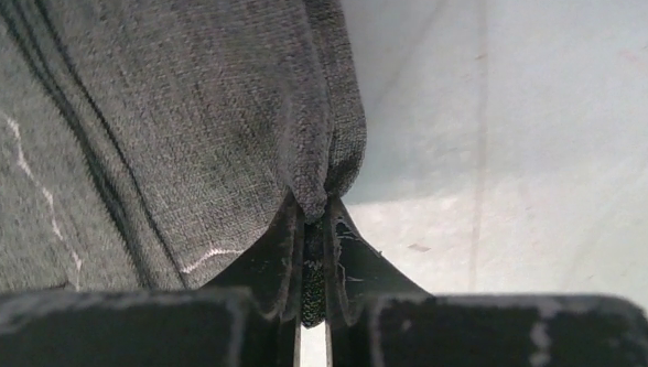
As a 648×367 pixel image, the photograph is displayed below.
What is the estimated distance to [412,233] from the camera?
0.524 feet

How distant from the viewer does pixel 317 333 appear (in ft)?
0.366

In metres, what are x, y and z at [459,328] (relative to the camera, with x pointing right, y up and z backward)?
(0.009, -0.010, -0.033)

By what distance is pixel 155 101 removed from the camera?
5.49 inches

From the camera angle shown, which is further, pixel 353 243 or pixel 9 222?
pixel 9 222

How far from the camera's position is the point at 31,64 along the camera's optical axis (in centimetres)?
13.7

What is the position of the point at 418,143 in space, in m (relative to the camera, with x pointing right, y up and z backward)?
(0.029, 0.012, -0.143)

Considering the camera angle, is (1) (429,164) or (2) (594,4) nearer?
(2) (594,4)

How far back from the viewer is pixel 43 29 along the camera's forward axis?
0.434 feet

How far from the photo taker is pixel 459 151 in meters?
0.144

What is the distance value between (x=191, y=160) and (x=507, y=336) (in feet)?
0.417

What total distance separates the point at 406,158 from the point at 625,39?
6.8 centimetres

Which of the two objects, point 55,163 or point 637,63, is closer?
point 637,63

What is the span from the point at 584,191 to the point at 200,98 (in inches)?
4.80

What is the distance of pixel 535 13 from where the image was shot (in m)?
0.123

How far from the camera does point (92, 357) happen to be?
3.2 centimetres

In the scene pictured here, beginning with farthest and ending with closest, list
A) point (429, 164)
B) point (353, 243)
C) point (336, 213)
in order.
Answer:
point (429, 164) → point (336, 213) → point (353, 243)

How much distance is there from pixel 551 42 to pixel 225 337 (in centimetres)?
12.5

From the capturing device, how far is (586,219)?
0.154 metres

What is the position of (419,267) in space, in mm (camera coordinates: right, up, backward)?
(33, -29, -167)

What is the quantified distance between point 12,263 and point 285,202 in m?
0.108

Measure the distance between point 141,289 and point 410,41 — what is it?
0.415 feet

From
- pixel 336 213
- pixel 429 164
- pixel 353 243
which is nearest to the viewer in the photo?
pixel 353 243
